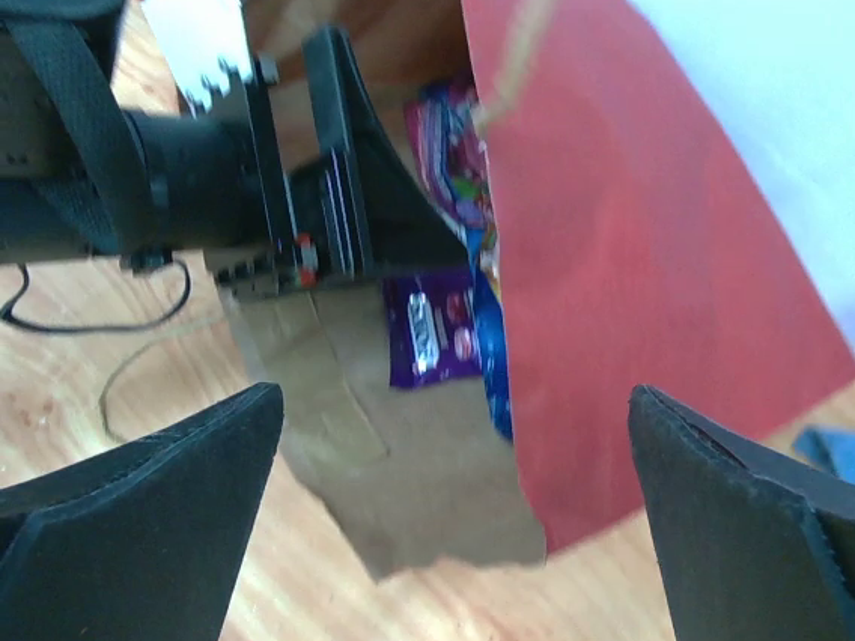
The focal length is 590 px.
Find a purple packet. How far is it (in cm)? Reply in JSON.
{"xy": [432, 337], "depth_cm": 36.3}
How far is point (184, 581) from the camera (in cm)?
10.1
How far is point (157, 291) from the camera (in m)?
0.350
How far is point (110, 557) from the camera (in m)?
0.081
